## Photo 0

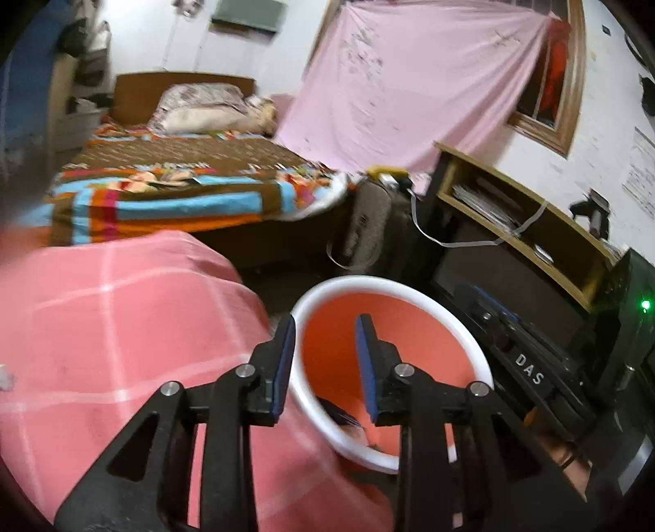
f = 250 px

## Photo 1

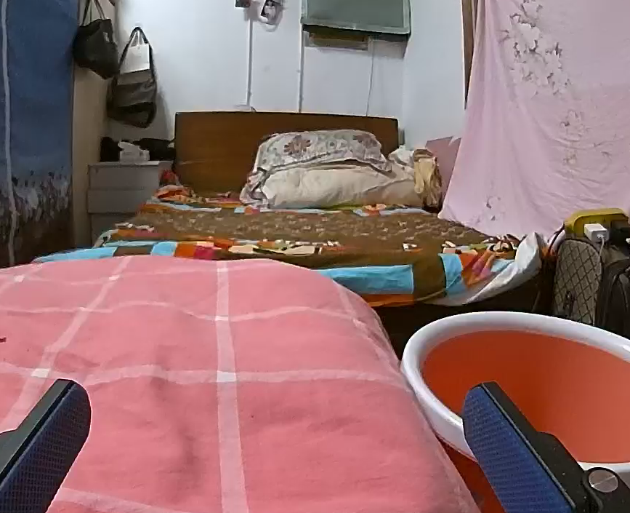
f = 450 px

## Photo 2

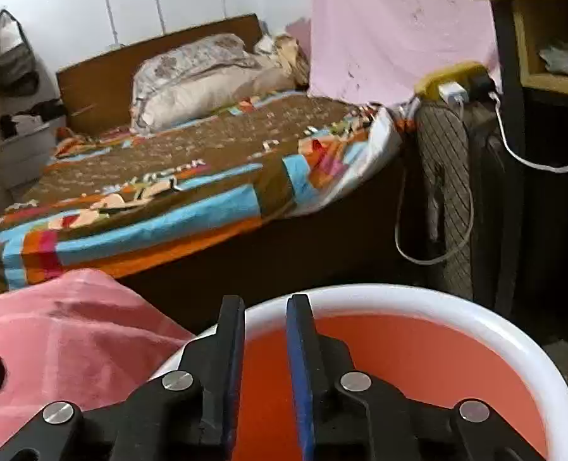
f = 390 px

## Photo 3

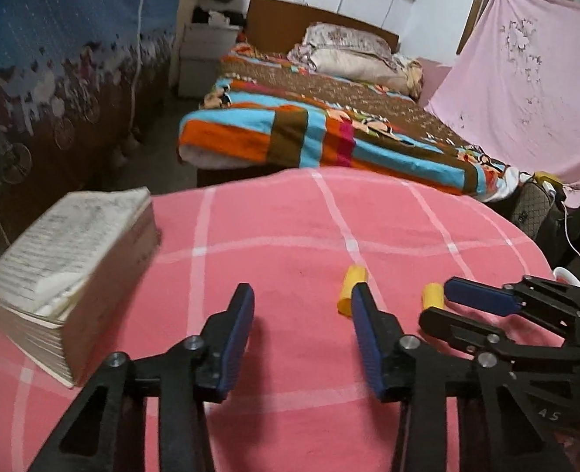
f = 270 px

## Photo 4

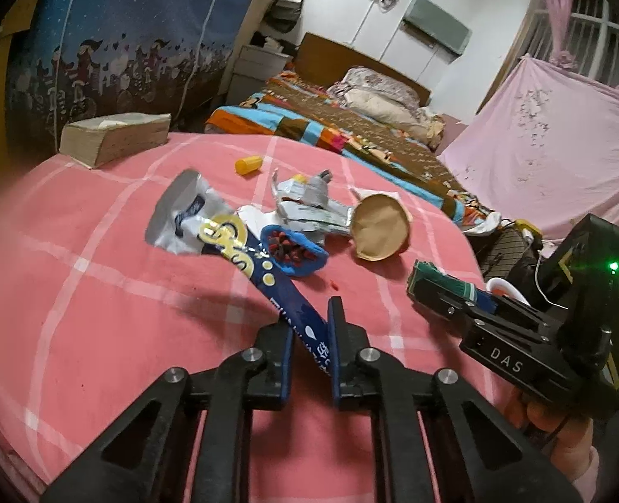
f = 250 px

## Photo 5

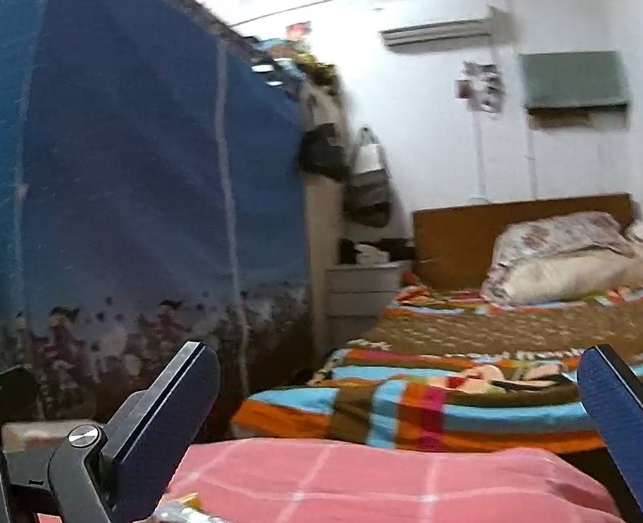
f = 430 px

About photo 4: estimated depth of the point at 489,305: 0.16 m
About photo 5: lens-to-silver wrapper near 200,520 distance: 0.26 m
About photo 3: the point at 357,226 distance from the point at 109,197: 0.19 m
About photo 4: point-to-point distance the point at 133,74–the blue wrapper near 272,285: 0.94 m
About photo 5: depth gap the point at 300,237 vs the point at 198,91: 0.75 m
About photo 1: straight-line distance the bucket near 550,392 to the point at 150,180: 2.25 m
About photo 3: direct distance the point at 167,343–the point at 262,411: 0.06 m
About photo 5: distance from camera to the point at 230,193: 1.49 m
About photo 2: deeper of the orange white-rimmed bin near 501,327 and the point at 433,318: the point at 433,318
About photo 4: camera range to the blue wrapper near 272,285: 0.10 m
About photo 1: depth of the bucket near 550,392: 0.43 m
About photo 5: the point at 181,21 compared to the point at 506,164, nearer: the point at 181,21
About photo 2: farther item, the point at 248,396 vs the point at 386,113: the point at 386,113
